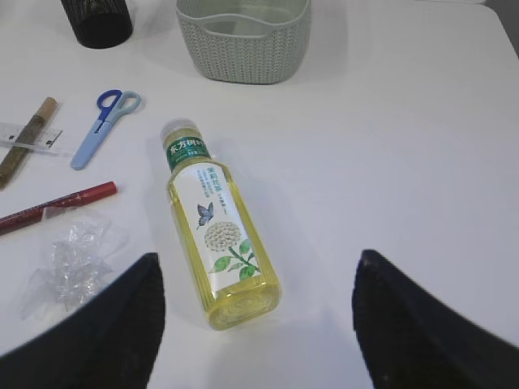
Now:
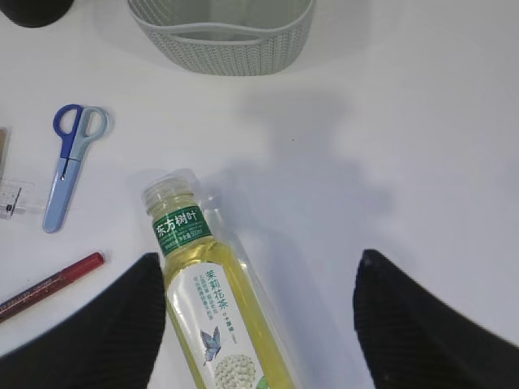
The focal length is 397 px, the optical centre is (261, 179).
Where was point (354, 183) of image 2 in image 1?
[332, 153]
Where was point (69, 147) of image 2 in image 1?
[106, 114]
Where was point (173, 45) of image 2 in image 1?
[202, 40]
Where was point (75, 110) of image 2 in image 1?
[116, 95]
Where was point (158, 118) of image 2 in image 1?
[180, 104]
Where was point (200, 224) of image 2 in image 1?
[205, 150]
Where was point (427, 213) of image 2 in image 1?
[392, 175]
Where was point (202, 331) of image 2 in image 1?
[199, 205]
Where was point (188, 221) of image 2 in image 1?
[196, 145]
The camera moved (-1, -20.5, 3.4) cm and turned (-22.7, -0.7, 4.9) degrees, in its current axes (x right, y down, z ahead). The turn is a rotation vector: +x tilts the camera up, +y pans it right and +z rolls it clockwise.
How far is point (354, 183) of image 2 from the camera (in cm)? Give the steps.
Same point in image 1: (332, 153)
Lens distortion: small
With the camera's turn undone = (332, 153) rotated by (22.7, 0.7, -4.9) degrees = (336, -26)
Shift in y = -26 - 183 = -209 px
Pixels from centre = -26 - 179 = -205 px
Depth = (focal length * move down - pixels from centre * move ahead) / shift = (397 * (-20.5) - (-205) * 3.4) / (-209) = (-8138.5 - (-697)) / (-209) = -7441.5 / (-209) = 35.6 cm
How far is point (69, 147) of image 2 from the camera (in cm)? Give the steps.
Same point in image 1: (106, 114)
Lens distortion: small
With the camera's turn undone = (106, 114) rotated by (22.7, 0.7, -4.9) degrees = (75, -51)
Shift in y = -51 - 147 = -198 px
Pixels from centre = -51 - 179 = -230 px
Depth = (focal length * move down - pixels from centre * move ahead) / shift = (397 * (-20.5) - (-230) * 3.4) / (-198) = (-8138.5 - (-782)) / (-198) = -7356.5 / (-198) = 37.2 cm
